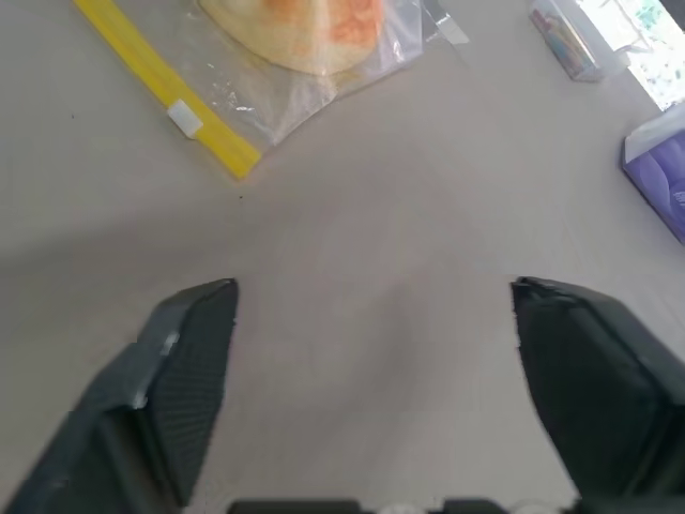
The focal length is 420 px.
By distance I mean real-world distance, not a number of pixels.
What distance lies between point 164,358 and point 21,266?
0.061 m

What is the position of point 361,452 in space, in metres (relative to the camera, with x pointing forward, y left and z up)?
(0.122, -0.007, -0.056)

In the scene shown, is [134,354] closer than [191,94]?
Yes

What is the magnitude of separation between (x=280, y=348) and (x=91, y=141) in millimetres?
81

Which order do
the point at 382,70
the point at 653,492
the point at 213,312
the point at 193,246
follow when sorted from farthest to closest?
1. the point at 382,70
2. the point at 193,246
3. the point at 213,312
4. the point at 653,492

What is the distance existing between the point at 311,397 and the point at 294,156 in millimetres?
87

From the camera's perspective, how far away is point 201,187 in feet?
0.434

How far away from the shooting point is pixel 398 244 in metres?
0.165

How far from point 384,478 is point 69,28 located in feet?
0.557

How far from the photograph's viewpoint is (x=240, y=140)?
0.485 feet

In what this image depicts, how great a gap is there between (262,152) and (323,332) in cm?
6.8

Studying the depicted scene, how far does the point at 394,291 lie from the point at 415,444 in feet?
0.168

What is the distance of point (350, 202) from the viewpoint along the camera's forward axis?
6.39 inches

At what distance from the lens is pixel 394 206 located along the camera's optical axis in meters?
0.174

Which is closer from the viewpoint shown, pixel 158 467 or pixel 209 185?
pixel 158 467

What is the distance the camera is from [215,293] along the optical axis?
8.8 centimetres

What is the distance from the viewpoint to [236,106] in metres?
0.153

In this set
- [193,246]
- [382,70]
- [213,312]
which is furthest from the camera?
[382,70]

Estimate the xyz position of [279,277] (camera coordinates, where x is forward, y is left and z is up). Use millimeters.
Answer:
(132, 18, -6)

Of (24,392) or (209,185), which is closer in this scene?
(24,392)

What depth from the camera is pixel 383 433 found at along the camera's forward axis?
0.128 metres

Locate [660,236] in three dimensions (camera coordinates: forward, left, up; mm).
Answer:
(345, -268, 19)

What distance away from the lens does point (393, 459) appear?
12.6 cm
